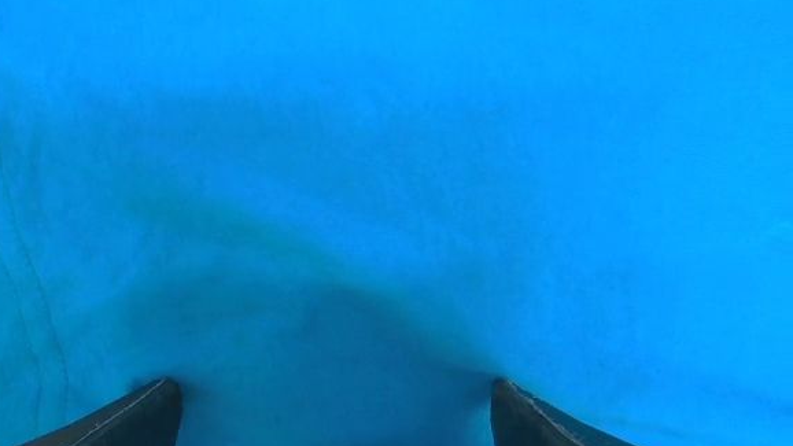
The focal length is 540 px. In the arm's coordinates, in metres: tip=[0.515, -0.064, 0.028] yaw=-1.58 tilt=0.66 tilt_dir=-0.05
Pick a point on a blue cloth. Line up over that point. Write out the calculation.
Blue cloth: pixel (336, 198)
Going straight down, the gripper lands at: (333, 381)
Gap right in the image ≈ 0.001 m
Gap up in the image ≈ 0.052 m
Image right, in the arm's axes = (cos(yaw), sin(yaw)) = (cos(-1.58), sin(-1.58)) = (-0.009, -1.000)
Image up, in the arm's axes = (-sin(yaw), cos(yaw)) = (1.000, -0.009)
Move = gap right · image right + gap up · image up = 0.001 · (-0.009, -1.000) + 0.052 · (1.000, -0.009) = (0.052, -0.001) m
Target = tip + move = (0.515, -0.064) + (0.052, -0.001) = (0.567, -0.065) m
Length of the move = √(0.052² + (-0.001)²) = 0.052 m
Lined up to begin with (within 0.02 m)? 0.052 ≥ 0.02, so no
